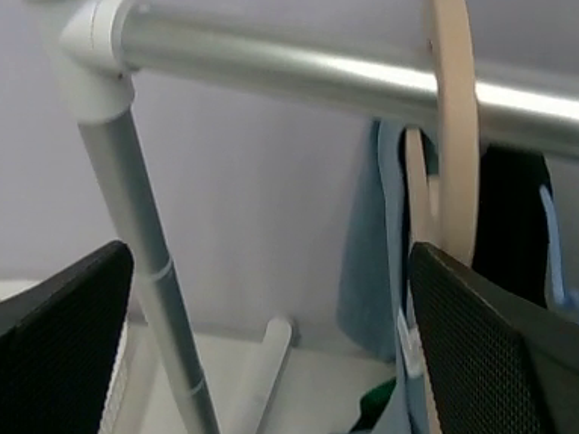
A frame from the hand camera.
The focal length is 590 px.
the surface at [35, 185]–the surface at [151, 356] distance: 24.0 centimetres
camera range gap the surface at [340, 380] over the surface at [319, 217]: 11.8 centimetres
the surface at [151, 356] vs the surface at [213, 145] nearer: the surface at [213, 145]
